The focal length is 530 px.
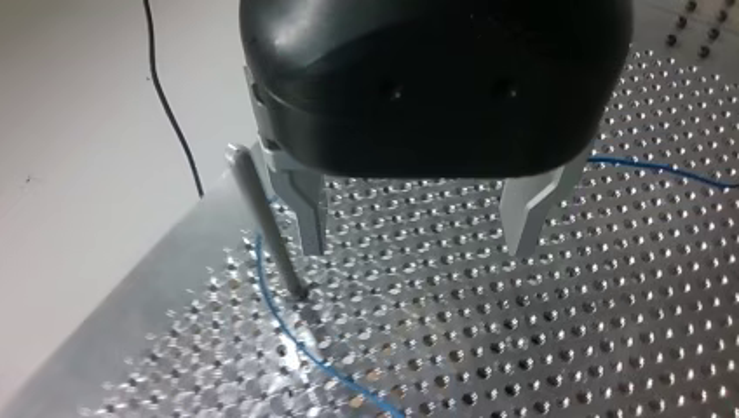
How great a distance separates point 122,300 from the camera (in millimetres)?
385

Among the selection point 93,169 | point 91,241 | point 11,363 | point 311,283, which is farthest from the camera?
point 93,169

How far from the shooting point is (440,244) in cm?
40.0

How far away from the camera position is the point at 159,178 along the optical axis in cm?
121.6

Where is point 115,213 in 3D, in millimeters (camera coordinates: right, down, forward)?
(-572, -27, 1173)

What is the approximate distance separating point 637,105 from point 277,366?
37.1 centimetres

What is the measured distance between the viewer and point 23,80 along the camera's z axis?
139.4cm

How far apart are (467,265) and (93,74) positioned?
1.36 meters

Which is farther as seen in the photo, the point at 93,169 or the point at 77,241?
the point at 93,169

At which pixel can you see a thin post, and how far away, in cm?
[265,223], 29.3 cm

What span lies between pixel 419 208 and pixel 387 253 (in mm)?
47

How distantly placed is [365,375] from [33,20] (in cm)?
167.3

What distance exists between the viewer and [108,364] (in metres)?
0.36

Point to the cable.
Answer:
(291, 335)

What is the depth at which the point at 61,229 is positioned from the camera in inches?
45.52

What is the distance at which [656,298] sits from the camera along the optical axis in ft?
1.21

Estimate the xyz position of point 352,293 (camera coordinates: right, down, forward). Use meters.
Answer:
(-0.016, 0.049, 0.380)

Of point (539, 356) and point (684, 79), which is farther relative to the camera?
point (684, 79)

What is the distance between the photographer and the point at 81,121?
1313mm
